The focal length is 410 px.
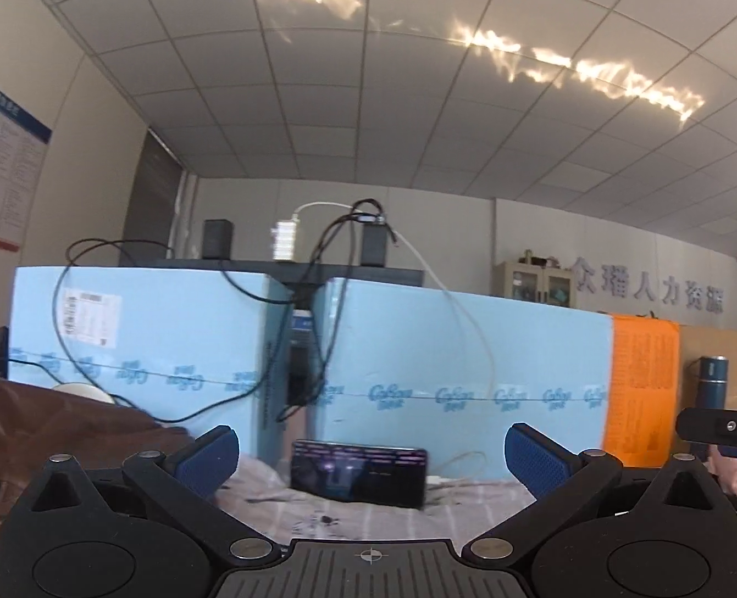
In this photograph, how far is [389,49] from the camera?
2.13 metres

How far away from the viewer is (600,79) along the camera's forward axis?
200.3 cm

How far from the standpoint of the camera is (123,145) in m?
2.58

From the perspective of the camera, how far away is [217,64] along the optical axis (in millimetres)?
2244

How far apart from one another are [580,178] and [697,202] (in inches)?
56.17

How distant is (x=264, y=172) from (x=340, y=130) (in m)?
1.22

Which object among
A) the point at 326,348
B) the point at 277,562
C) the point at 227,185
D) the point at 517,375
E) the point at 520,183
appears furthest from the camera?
the point at 227,185

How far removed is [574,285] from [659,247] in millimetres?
1822

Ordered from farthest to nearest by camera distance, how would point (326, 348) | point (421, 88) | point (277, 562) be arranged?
1. point (421, 88)
2. point (326, 348)
3. point (277, 562)

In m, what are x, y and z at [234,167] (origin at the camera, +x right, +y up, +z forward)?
(-1.365, 1.358, 3.911)

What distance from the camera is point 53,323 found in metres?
0.49

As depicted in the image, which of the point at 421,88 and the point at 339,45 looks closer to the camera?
the point at 339,45

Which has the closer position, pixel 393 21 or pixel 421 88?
pixel 393 21

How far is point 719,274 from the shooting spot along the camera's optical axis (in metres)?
4.26

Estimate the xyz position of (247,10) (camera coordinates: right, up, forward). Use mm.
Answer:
(-658, 1586, 1768)

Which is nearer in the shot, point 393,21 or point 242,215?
point 393,21

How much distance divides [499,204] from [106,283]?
4.32 metres

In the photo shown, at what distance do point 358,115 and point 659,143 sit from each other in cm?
238.5

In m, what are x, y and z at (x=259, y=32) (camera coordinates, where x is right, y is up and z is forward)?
(-0.629, 1.561, 1.969)

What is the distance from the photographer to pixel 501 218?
4.26 m

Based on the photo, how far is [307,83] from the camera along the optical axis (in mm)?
2522

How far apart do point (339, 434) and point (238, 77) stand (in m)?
2.70

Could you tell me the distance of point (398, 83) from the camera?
2.48 metres
